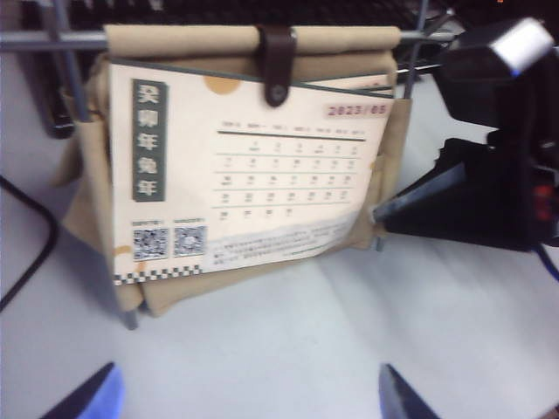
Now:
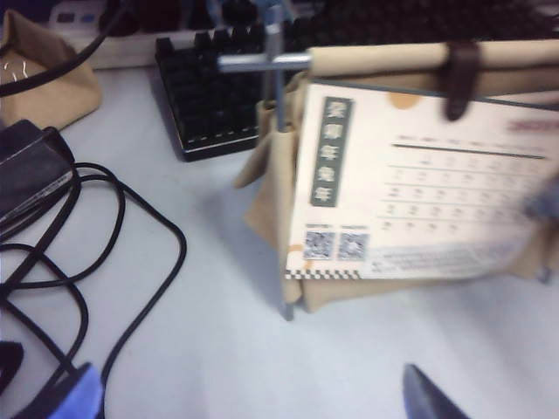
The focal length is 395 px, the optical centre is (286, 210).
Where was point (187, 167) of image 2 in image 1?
[59, 143]
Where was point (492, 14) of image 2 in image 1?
[370, 10]
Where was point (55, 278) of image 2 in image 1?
out of view
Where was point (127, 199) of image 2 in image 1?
out of view
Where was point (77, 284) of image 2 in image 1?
out of view
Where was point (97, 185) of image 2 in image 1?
out of view
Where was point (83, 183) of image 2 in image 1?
out of view
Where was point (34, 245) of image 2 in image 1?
out of view
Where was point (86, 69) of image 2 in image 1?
out of view
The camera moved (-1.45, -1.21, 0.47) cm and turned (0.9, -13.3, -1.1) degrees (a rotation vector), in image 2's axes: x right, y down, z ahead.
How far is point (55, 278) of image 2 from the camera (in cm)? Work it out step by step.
In image 1: out of view, so can't triangulate
Depth ≈ 26.7 cm
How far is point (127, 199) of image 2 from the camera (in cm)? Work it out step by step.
In image 1: out of view, so can't triangulate
Depth ≈ 31.0 cm
